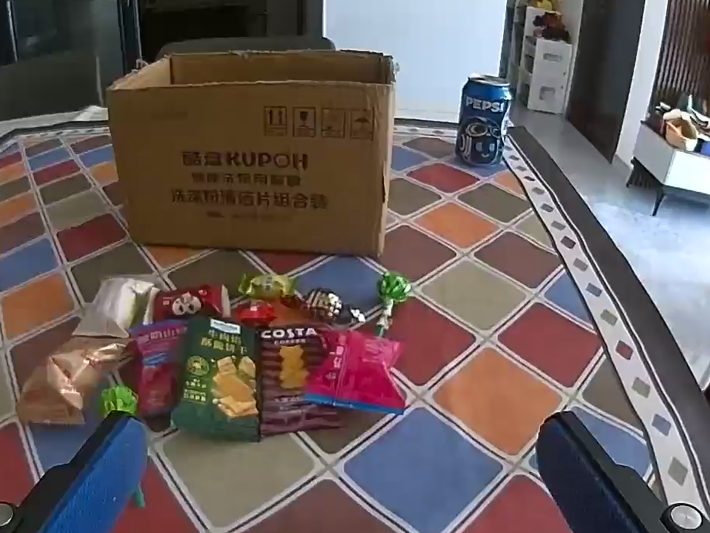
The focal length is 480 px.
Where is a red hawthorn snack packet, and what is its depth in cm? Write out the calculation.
Position in the image: (355, 376)
Opposite edges: (353, 409), (361, 332)
Span in the image = √((361 − 353)² + (409 − 332)²) = 77 px
Real span ≈ 4.5 cm
Depth = focal length × real span ÷ span in the image = 480 × 4.5 ÷ 77 = 28.1 cm
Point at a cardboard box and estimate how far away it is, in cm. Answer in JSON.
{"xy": [235, 150], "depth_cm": 34.6}
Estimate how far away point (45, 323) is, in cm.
32.2
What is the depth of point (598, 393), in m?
0.28
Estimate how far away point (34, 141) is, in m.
0.68
